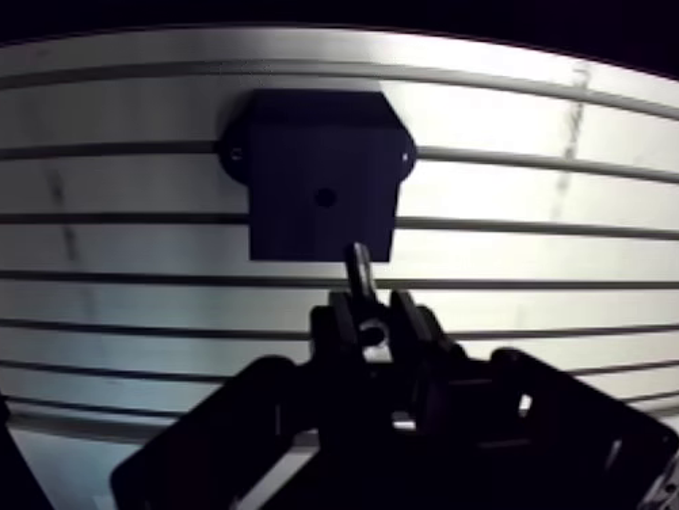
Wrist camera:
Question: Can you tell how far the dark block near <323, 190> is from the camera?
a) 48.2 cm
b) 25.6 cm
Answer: b

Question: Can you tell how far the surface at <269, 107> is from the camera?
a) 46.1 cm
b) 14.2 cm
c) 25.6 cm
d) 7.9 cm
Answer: c

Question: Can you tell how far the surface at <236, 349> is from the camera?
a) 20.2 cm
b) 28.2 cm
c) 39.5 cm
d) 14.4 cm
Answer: c

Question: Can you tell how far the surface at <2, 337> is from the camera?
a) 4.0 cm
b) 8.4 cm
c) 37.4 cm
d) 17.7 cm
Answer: c

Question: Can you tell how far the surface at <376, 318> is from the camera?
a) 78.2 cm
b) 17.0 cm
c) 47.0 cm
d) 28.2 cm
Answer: b

